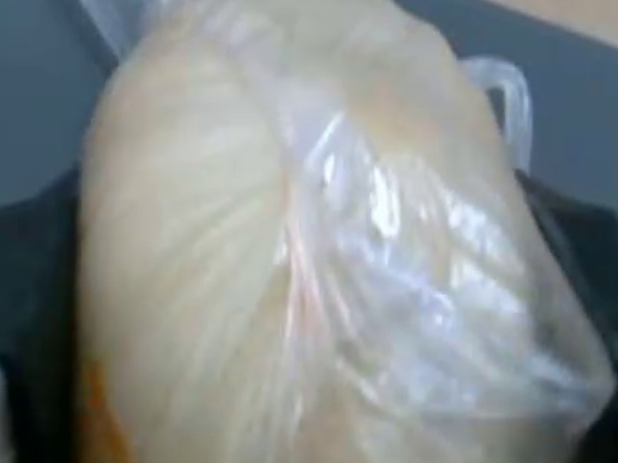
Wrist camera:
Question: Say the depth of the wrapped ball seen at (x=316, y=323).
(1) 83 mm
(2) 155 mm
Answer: 1

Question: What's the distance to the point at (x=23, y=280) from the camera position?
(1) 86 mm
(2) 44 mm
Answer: 1

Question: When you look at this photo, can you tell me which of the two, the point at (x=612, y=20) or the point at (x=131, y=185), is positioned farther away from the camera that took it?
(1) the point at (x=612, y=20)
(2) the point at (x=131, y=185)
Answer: 1

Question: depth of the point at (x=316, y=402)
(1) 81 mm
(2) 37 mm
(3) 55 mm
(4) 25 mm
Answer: 1

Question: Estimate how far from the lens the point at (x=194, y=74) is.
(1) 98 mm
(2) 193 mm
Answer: 1

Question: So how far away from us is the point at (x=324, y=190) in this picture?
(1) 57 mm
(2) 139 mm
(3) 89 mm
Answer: 3

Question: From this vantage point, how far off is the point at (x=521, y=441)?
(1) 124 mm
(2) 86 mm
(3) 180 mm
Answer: 2

